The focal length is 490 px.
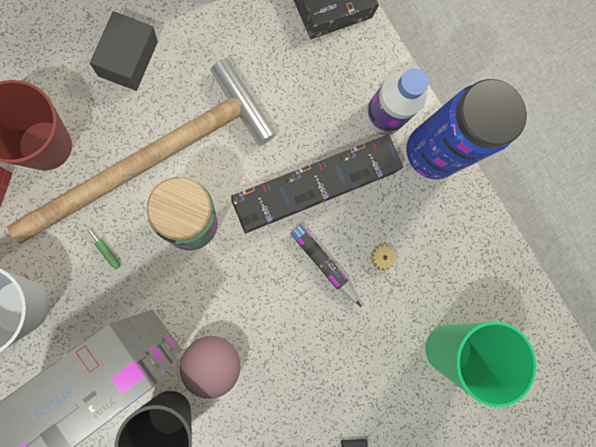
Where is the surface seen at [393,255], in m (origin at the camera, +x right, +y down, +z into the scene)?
(0.116, 0.039, 0.599)

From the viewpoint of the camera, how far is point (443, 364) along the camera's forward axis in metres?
0.534

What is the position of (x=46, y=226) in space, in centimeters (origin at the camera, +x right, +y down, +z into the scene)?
(-28.7, 0.3, 54.5)

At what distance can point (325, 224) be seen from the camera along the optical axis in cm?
60.6

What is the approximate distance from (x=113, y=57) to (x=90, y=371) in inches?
14.44

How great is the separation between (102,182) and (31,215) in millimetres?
86

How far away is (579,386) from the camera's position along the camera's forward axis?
0.624 metres

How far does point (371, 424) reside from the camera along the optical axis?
22.99 inches

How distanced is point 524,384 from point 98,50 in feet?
1.935

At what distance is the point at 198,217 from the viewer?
0.459 metres

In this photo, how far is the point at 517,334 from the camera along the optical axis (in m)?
0.508

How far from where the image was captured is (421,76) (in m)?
0.529

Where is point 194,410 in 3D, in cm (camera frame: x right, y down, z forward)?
(-12.0, 21.6, 55.9)

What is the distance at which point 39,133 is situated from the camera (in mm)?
569

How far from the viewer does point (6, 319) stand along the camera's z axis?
0.540m

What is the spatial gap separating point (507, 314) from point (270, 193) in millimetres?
336

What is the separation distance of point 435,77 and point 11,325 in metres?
1.307
